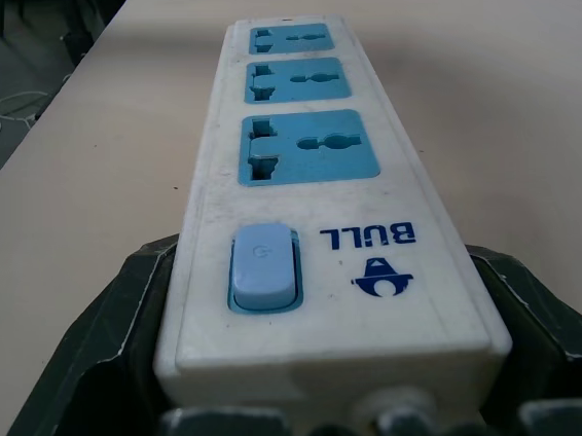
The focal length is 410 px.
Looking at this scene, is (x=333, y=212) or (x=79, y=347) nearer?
(x=79, y=347)

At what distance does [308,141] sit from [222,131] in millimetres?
24

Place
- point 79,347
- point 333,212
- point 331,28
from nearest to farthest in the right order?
point 79,347
point 333,212
point 331,28

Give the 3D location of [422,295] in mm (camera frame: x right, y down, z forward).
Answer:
(21, 12, 65)

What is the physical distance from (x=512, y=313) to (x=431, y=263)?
14mm

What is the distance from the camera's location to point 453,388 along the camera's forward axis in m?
0.065

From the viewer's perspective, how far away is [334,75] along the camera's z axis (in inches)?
5.15

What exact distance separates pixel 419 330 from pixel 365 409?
0.65 inches

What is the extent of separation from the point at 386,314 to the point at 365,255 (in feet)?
0.037

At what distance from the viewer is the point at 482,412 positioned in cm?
7.0

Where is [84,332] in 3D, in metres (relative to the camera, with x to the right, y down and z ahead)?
(-0.030, 0.017, 0.059)

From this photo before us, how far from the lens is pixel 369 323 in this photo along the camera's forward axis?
0.062m

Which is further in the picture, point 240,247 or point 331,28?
point 331,28

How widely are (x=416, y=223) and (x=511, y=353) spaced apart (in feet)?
0.084

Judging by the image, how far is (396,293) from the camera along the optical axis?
0.065 meters

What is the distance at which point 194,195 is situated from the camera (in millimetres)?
86

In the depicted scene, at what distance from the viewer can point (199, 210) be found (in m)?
0.082

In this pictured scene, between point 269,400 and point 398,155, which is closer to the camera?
point 269,400

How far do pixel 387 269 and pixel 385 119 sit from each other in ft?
0.177

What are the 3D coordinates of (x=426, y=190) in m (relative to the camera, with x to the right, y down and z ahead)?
(0.028, -0.006, 0.083)

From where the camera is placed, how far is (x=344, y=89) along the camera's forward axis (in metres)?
0.122

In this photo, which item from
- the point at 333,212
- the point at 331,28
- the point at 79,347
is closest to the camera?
the point at 79,347

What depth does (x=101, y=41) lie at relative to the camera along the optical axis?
0.292 meters
